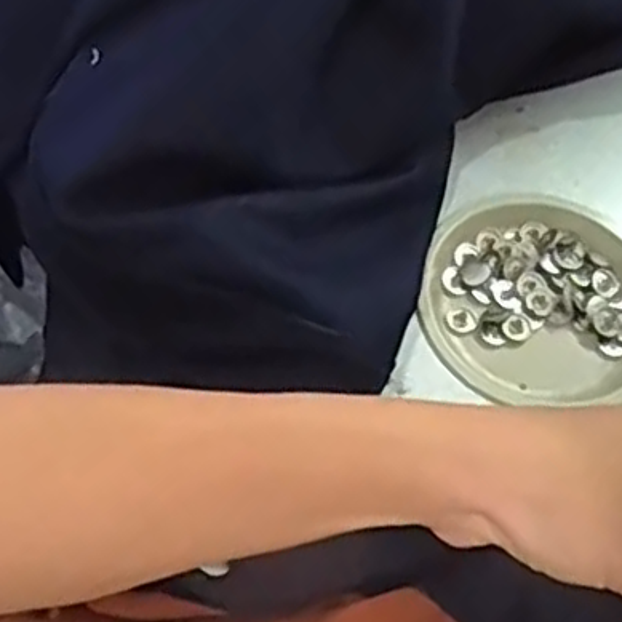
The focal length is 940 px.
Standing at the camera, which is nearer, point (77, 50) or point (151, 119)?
point (151, 119)

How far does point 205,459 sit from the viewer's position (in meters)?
0.293

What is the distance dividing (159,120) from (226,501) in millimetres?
167

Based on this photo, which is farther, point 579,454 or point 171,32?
point 171,32

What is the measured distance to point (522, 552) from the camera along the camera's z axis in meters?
0.307

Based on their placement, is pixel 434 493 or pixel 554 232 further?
pixel 554 232

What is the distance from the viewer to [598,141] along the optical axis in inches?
19.94

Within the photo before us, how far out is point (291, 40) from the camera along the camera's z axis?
39.1 centimetres

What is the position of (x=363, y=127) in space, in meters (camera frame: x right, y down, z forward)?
(0.023, -0.081, 0.412)

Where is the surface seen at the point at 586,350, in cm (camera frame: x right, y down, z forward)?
(13.3, 1.9, 45.8)

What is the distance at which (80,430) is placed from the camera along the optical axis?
11.51 inches

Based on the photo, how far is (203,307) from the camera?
399mm

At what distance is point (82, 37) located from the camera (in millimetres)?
424

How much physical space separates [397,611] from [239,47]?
9.08 inches

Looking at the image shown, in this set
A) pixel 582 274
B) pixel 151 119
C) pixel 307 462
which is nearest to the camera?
pixel 307 462

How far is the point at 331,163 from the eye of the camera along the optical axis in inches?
16.33

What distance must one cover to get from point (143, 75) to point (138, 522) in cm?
19.0

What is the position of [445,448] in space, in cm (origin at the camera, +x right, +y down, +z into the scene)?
(4.1, 4.2, 29.3)

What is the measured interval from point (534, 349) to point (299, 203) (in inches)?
5.46

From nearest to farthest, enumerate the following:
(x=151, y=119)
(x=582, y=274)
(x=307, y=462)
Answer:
1. (x=307, y=462)
2. (x=151, y=119)
3. (x=582, y=274)

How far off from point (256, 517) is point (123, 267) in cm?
14.2

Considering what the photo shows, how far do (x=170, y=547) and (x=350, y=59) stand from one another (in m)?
0.214

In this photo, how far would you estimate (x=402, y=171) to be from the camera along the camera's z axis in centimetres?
43.4
